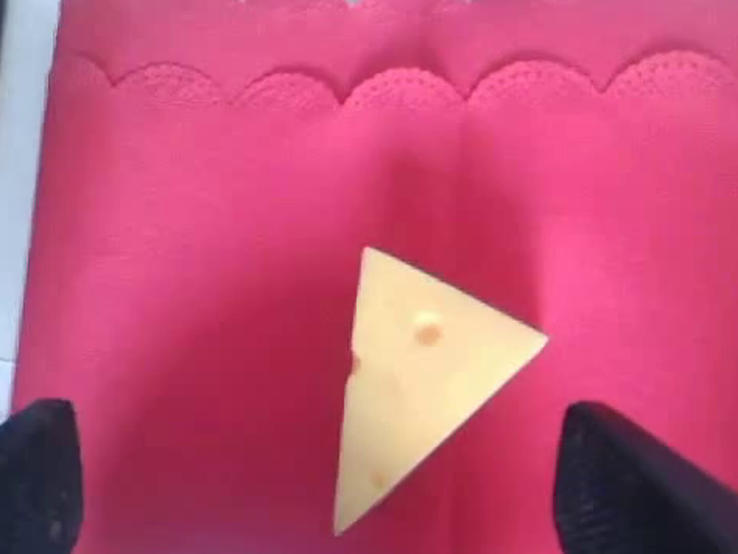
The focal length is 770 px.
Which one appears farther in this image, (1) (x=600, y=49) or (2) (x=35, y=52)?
(2) (x=35, y=52)

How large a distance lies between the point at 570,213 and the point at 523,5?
0.066 m

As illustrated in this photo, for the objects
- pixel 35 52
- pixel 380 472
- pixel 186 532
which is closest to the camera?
pixel 380 472

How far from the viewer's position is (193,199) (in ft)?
0.776

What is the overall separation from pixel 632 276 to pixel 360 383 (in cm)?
8.1

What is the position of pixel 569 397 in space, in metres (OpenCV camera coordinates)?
(0.054, 0.032, 0.214)

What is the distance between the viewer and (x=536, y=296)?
219 mm

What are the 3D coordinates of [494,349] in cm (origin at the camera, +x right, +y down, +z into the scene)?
(3.0, 1.8, 19.0)

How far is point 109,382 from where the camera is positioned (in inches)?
9.20

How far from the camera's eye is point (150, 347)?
233 mm

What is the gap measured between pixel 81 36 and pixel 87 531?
0.155m

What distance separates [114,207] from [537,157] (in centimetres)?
13.0

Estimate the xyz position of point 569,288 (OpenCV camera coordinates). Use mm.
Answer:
(55, 3, 218)

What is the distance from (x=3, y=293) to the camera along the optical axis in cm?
25.9

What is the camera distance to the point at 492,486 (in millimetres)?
215

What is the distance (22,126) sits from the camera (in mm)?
265

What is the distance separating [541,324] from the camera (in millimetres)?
218

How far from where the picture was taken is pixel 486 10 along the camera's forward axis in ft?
0.766

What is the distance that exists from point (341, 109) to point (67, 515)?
0.153 meters

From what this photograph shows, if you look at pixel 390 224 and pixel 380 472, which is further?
pixel 390 224

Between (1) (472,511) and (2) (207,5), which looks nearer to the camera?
(1) (472,511)

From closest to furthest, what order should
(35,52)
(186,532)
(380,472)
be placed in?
(380,472)
(186,532)
(35,52)

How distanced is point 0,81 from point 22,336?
9.7 cm
